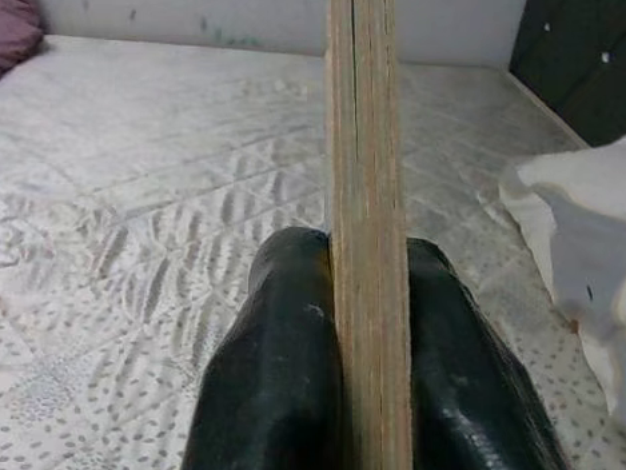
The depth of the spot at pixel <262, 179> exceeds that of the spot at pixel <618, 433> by 331mm.
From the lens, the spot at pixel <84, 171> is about 827mm away.
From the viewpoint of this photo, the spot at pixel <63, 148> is 878mm away.
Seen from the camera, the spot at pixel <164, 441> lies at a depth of 462mm.
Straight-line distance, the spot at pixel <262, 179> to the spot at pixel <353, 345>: 798mm.
